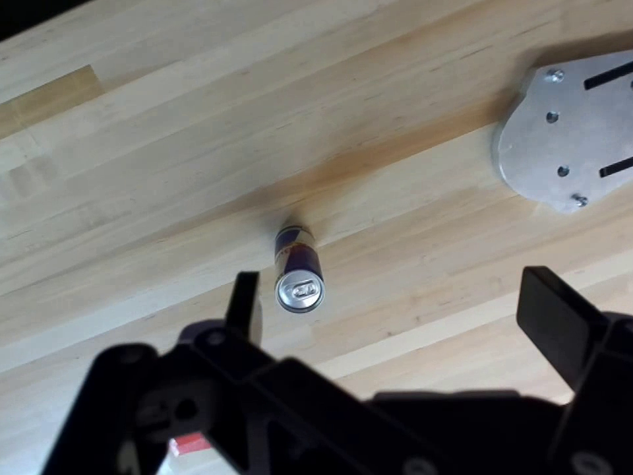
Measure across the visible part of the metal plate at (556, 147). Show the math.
Real span ≈ 15.5 cm
Opposite edges: (596, 57), (624, 184)
Apparent span = √((624 - 596)² + (184 - 57)²) = 130 px
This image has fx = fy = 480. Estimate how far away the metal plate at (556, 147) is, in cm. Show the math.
Depth = focal length × real span / apparent span = 480 × 15.5 / 130 = 57.2 cm
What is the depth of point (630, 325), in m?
0.118
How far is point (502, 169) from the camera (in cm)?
57.8
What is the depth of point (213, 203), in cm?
59.0
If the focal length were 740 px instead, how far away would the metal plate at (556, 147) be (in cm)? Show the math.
Depth = focal length × real span / apparent span = 740 × 15.5 / 130 = 88.2 cm
